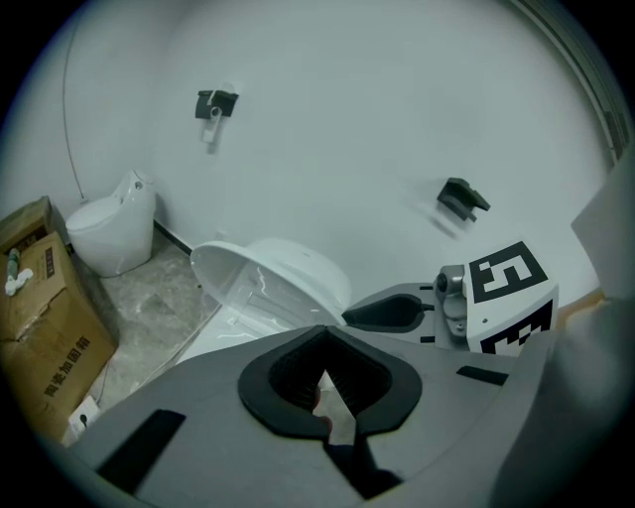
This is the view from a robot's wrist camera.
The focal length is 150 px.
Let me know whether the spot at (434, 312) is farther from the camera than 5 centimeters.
Yes.
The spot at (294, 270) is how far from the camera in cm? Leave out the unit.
42.3
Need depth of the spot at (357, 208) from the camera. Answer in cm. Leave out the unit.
57.0
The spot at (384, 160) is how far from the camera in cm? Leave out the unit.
46.8
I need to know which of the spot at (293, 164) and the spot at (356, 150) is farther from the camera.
spot at (293, 164)
